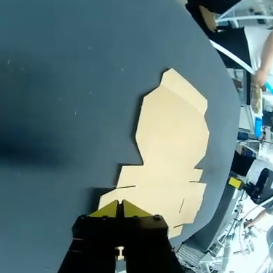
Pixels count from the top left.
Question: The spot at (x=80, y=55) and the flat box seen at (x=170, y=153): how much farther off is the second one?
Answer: 139 mm

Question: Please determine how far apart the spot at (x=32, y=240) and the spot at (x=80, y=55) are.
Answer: 260 mm

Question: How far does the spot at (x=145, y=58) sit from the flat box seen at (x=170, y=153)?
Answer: 185 mm

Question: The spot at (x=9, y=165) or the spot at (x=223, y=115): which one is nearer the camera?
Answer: The spot at (x=9, y=165)

